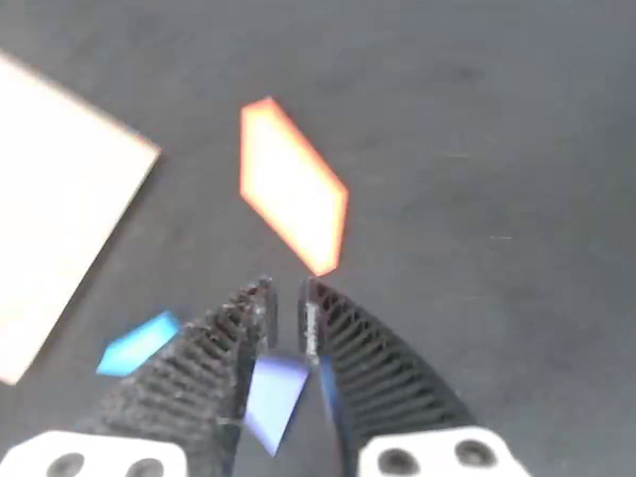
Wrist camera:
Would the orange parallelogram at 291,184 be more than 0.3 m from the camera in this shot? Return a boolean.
false

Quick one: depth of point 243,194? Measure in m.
0.199 m

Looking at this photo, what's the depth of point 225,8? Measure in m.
0.174 m

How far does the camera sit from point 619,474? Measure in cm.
27.8 cm

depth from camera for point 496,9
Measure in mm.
183 mm

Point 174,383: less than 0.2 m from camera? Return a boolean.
true

